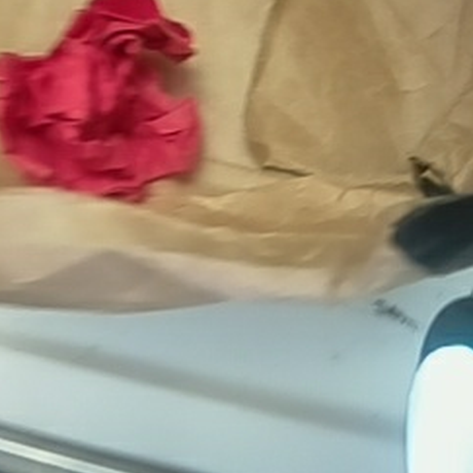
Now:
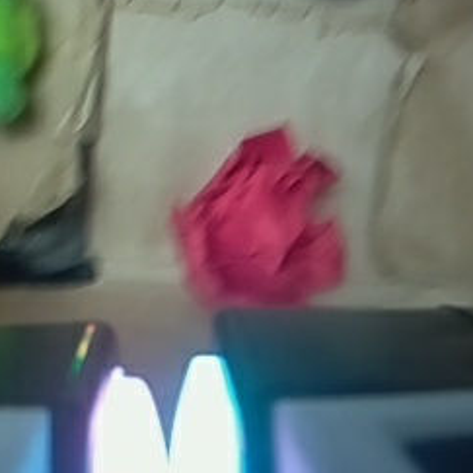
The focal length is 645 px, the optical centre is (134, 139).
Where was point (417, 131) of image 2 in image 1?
[307, 8]
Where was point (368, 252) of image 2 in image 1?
[241, 136]
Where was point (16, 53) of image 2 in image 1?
out of view
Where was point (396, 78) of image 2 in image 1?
out of view
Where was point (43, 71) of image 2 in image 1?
out of view
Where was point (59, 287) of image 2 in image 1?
out of view
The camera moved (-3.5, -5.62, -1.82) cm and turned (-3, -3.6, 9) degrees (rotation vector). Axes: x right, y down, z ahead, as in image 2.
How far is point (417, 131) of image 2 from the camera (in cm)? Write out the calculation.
Match in image 1: (307, 8)
Lens distortion: small
Corrected for the turn = (307, 8) rotated by (3, 3.6, -9) degrees = (327, -60)
Disparity in y = -60 − 131 = -191 px
Pixels from centre = -60 − 139 = -199 px
Depth = (focal length × move down − pixels from centre × move ahead) ÷ disparity = (645 × (-5.62) − (-199) × (-1.82)) ÷ (-191) = (-3624.9 − 362.18) ÷ (-191) = -3987.08 ÷ (-191) = 20.9 cm
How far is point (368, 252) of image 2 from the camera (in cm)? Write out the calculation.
Match in image 1: (241, 136)
Lens distortion: small
Corrected for the turn = (241, 136) rotated by (3, 3.6, -9) degrees = (279, 82)
Disparity in y = 82 − 252 = -170 px
Pixels from centre = 82 − 139 = -57 px
Depth = (focal length × move down − pixels from centre × move ahead) ÷ disparity = (645 × (-5.62) − (-57) × (-1.82)) ÷ (-170) = (-3624.9 − 103.74) ÷ (-170) = -3728.64 ÷ (-170) = 21.9 cm
